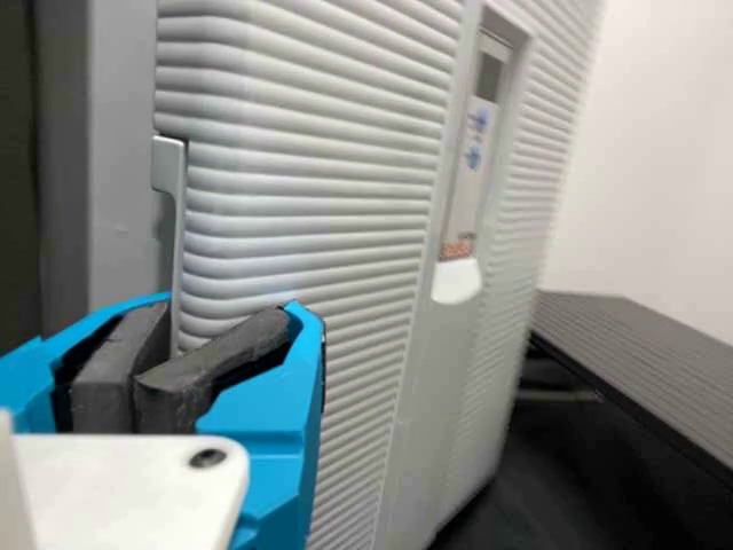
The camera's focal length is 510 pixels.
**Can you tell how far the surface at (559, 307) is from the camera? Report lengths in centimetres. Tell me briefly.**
The surface at (559, 307) is at a depth of 58 cm.

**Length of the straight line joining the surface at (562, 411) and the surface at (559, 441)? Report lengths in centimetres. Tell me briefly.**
As the crow flies, the surface at (562, 411) to the surface at (559, 441) is 6 cm.

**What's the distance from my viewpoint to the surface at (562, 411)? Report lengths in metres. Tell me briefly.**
Relative to the camera, the surface at (562, 411) sits at a depth of 0.61 m.

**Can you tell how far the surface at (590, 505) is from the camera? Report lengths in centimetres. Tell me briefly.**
Along the camera's viewing axis, the surface at (590, 505) is 46 cm out.

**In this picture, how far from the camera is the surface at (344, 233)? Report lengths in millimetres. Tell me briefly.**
The range from the camera to the surface at (344, 233) is 164 mm.

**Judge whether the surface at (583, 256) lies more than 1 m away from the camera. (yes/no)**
no

